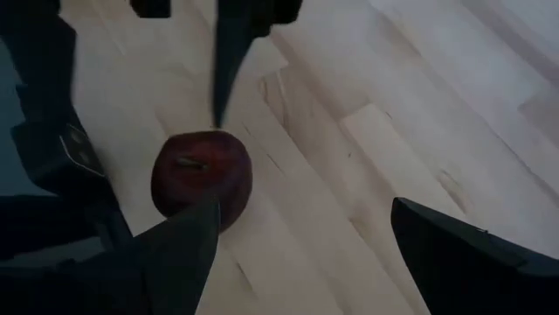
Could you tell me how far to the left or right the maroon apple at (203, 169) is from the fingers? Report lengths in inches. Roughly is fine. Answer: Around 2 in left.
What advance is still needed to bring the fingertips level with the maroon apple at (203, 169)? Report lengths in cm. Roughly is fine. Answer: Roughly 6 cm ahead of the tips.
